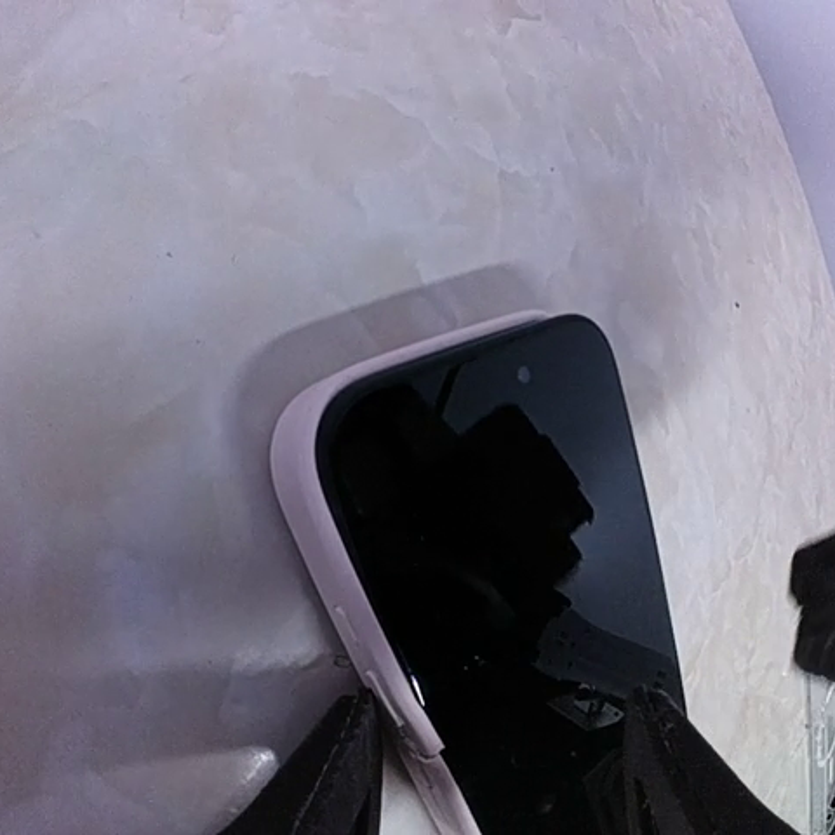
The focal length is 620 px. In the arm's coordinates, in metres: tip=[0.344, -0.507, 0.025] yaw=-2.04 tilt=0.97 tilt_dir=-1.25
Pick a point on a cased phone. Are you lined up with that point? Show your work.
Cased phone: pixel (491, 576)
Where the gripper would land if lowered vertically: (459, 710)
Error right in the image ≈ 0.011 m
Error up in the image ≈ 0.024 m
Image right, in the arm's axes = (cos(yaw), sin(yaw)) = (cos(-2.04), sin(-2.04)) = (-0.452, -0.892)
Image up, in the arm's axes = (-sin(yaw), cos(yaw)) = (0.892, -0.452)
Move = error right × image right + error up × image up = 0.011 × (-0.452, -0.892) + 0.024 × (0.892, -0.452) = (0.016, -0.021) m
Goal = tip + move = (0.344, -0.507) + (0.016, -0.021) = (0.360, -0.528) m
Length of the move = √(0.016² + (-0.021)²) = 0.026 m
Lined up (within 0.02 m)? 0.026 ≥ 0.02, so no
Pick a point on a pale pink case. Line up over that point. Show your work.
Pale pink case: pixel (303, 524)
Where the gripper would land if lowered vertically: (459, 710)
Error right in the image ≈ -0.028 m
Error up in the image ≈ 0.034 m
Image right, in the arm's axes = (cos(yaw), sin(yaw)) = (cos(-2.04), sin(-2.04)) = (-0.452, -0.892)
Image up, in the arm's axes = (-sin(yaw), cos(yaw)) = (0.892, -0.452)
Move = error right × image right + error up × image up = -0.028 × (-0.452, -0.892) + 0.034 × (0.892, -0.452) = (0.043, 0.010) m
Goal = tip + move = (0.344, -0.507) + (0.043, 0.010) = (0.387, -0.497) m
Length of the move = √(0.043² + 0.010²) = 0.044 m
Lined up to begin with (within 0.02 m)? 0.044 ≥ 0.02, so no
